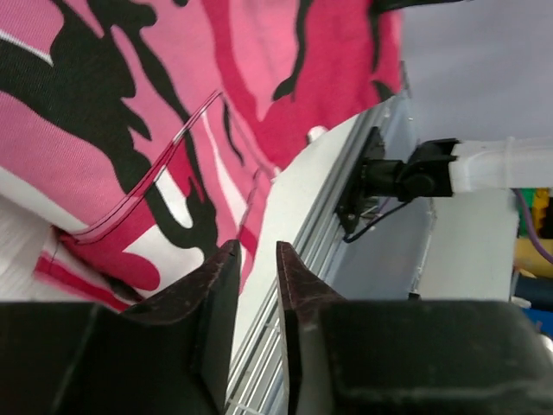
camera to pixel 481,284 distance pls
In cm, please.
258.2 centimeters.
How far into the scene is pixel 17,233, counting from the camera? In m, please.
0.199 meters.
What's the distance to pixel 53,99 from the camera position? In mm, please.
164 millimeters.
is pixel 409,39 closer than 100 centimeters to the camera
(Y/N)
Y.
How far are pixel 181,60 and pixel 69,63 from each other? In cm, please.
7.7 centimeters.
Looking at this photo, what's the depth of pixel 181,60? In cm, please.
23.1 centimeters.
